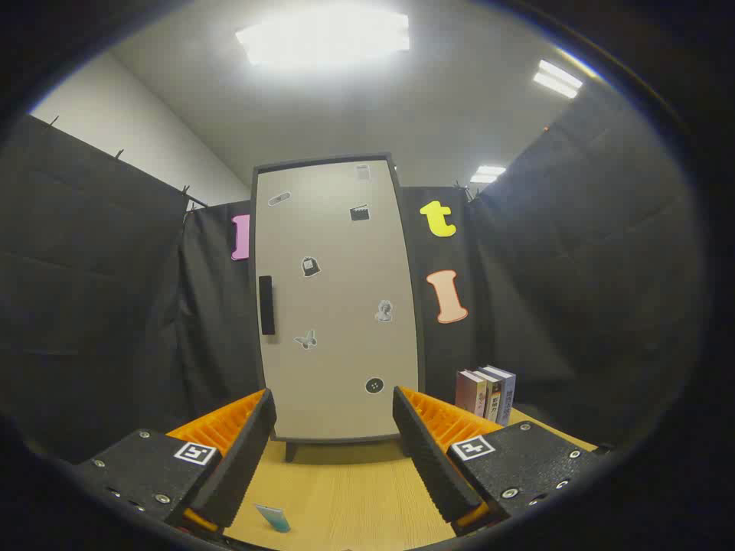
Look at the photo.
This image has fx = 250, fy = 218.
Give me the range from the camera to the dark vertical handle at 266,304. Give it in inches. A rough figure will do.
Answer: That's 20 in.
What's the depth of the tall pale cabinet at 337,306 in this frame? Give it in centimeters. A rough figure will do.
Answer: 53 cm from the camera.
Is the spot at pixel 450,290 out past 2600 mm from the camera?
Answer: No.
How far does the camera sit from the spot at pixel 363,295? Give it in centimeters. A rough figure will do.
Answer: 54 cm or so.
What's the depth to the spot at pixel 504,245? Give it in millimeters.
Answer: About 1161 mm.
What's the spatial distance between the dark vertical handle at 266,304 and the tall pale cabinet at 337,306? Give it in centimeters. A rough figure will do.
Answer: Roughly 15 cm.
